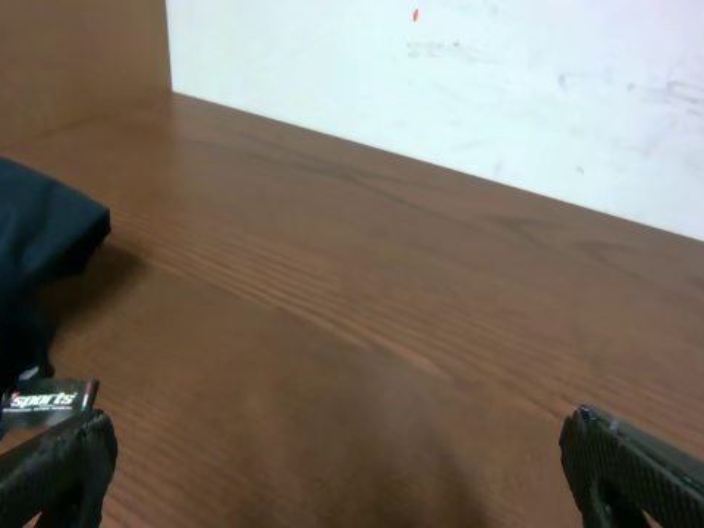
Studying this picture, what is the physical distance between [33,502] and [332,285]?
1.051 feet

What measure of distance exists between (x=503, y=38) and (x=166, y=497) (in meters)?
0.529

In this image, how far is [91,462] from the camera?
85 millimetres

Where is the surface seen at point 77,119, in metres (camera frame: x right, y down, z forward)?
(-0.339, -0.178, 0.575)

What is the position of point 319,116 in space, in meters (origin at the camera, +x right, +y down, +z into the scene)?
(-0.045, -0.200, 0.646)

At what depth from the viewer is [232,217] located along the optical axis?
0.448 meters

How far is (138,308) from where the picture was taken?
335mm

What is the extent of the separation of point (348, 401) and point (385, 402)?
0.076 ft

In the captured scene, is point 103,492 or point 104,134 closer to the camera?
point 103,492

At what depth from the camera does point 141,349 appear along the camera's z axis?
0.305m

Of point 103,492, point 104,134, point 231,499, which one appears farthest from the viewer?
point 104,134

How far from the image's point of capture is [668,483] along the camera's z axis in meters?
0.069

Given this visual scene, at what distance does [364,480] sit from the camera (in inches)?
10.04

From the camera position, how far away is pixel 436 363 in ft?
1.094

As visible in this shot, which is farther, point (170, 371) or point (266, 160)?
point (266, 160)

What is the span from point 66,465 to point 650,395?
1.217 ft

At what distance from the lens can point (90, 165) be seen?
49.5 centimetres

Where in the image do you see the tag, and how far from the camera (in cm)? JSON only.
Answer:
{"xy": [49, 399], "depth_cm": 26.8}
